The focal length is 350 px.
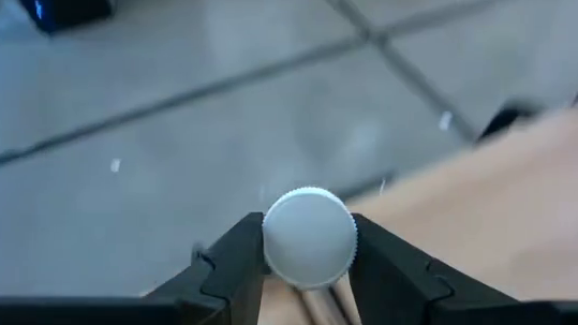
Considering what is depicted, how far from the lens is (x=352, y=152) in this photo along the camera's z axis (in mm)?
1630

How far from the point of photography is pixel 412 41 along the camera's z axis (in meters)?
2.096

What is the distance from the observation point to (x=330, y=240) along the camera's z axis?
0.096 meters

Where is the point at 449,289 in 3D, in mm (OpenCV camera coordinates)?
(29, 23, 62)

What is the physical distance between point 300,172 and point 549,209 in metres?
1.235

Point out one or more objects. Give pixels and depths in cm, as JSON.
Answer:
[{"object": "white-capped bottle", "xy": [309, 237], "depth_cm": 9.7}]

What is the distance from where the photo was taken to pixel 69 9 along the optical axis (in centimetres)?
216.6

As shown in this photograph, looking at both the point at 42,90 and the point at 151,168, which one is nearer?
the point at 151,168

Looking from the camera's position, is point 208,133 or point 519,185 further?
point 208,133

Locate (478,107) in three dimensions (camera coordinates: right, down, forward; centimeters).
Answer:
(95.6, -27.5, 177.7)

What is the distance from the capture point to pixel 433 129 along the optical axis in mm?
1698

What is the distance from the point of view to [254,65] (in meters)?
2.001

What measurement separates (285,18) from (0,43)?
6.092 ft

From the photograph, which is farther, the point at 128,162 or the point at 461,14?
the point at 461,14

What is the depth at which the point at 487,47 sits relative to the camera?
2050mm

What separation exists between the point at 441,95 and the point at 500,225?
1637 millimetres

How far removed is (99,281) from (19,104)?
123.1cm

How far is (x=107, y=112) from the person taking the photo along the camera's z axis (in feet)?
5.984
